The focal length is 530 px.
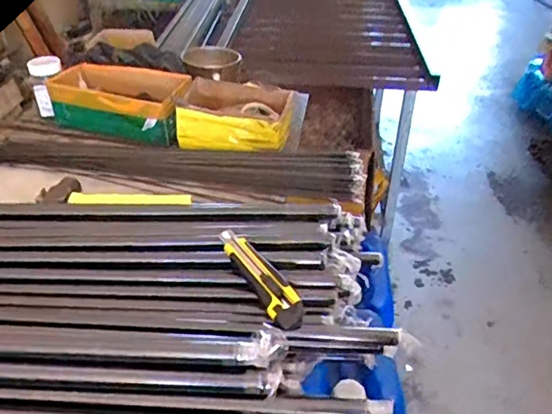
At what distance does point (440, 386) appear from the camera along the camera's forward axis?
5.140ft

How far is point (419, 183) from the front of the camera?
2.346 m

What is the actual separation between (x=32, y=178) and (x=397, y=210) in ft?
5.324

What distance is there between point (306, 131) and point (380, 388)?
3.813 feet

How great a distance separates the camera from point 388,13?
5.842ft

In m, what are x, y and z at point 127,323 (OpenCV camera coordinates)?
(-0.168, 0.132, 0.594)

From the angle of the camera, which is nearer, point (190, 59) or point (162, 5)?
point (190, 59)

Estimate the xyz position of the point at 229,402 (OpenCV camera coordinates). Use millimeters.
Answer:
(-47, 195, 525)

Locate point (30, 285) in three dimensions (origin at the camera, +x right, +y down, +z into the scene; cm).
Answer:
(-29.1, 9.3, 62.2)

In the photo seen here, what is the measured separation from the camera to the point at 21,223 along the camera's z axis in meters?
0.728

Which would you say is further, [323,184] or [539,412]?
[539,412]

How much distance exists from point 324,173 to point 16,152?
1.908ft

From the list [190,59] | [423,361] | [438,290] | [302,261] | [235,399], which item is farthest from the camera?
[438,290]

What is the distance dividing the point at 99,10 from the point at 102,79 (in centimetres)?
135.9

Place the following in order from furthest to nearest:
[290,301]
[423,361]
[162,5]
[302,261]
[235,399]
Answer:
[162,5], [423,361], [302,261], [290,301], [235,399]

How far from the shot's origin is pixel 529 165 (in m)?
2.673

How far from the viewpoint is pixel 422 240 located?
7.010ft

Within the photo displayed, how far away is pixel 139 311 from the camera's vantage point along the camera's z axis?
60.9cm

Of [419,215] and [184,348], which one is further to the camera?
[419,215]

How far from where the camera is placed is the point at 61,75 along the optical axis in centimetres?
107.1

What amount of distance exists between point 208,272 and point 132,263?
0.339 ft

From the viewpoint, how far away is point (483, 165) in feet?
8.182

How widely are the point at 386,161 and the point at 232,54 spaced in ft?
4.501
